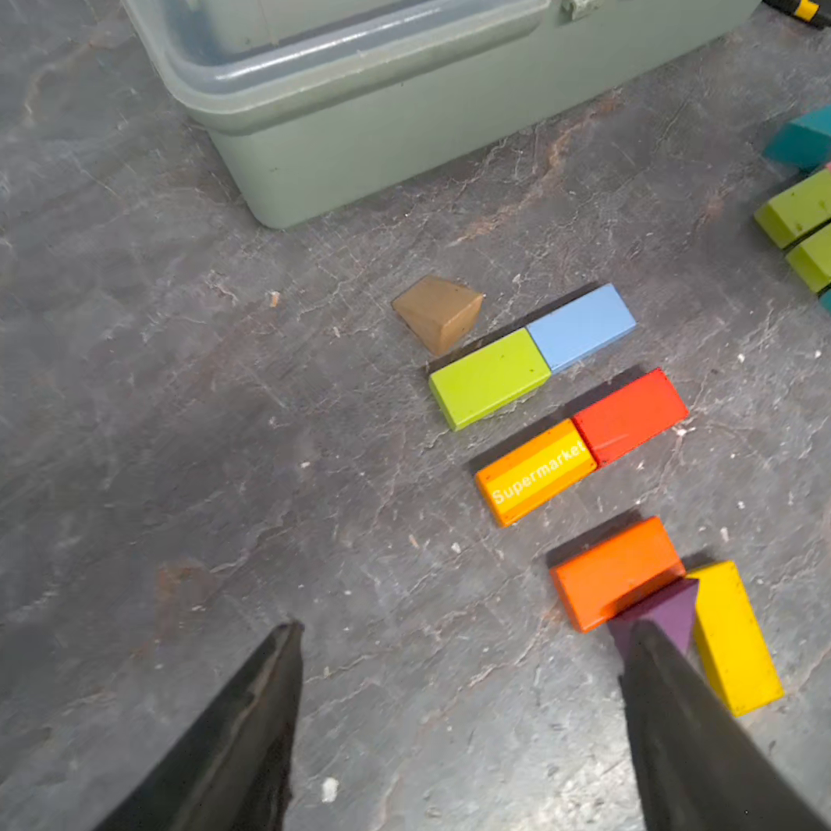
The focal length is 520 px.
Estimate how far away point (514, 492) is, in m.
0.262
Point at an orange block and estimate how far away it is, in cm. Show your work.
Location: (628, 566)
Opposite edges: (563, 603), (673, 546)
Size in the image = √((673 − 563)² + (603 − 546)²) = 124 px
Real size ≈ 6.2 cm
Distance = focal length × real size / size in the image = 520 × 6.2 / 124 = 26.0 cm
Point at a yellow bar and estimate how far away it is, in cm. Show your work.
Location: (550, 462)
Opposite edges: (488, 502), (584, 443)
Size in the image = √((584 − 488)² + (502 − 443)²) = 113 px
Real size ≈ 5.8 cm
Distance = focal length × real size / size in the image = 520 × 5.8 / 113 = 26.7 cm
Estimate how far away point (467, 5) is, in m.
0.230
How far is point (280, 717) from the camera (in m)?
0.085
